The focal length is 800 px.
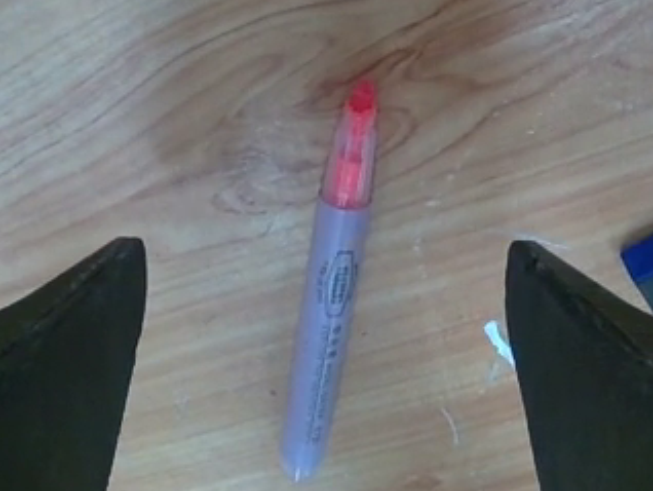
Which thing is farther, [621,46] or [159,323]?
[159,323]

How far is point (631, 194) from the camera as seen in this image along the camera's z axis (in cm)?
16.7

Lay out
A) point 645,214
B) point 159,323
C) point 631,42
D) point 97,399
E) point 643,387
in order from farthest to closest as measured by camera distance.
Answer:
point 159,323
point 645,214
point 631,42
point 97,399
point 643,387

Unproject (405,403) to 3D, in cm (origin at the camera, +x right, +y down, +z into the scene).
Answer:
(2.0, 3.8, 20.3)

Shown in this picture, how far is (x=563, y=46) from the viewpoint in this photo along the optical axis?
14.9 centimetres

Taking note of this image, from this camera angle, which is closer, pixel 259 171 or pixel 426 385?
pixel 259 171

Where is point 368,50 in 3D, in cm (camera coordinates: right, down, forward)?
(0.8, -3.8, 15.1)

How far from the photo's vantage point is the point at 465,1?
14.5 centimetres

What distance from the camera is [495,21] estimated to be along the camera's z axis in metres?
0.147

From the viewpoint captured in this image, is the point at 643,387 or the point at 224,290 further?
the point at 224,290

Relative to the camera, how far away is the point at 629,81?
0.152m

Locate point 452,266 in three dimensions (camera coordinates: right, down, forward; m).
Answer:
(0.028, 0.004, 0.179)

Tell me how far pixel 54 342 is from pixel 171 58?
0.237 ft

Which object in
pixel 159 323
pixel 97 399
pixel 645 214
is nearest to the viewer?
pixel 97 399

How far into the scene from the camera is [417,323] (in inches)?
7.42

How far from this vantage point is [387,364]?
196 millimetres

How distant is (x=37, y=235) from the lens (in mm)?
179

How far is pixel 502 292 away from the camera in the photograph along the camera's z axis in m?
0.183

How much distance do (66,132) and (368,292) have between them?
0.075 meters

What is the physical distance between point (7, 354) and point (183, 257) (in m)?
0.089

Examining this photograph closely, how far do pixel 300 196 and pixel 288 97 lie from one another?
23 mm

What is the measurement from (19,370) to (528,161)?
0.110 meters

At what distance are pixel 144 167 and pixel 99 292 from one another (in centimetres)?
5.4
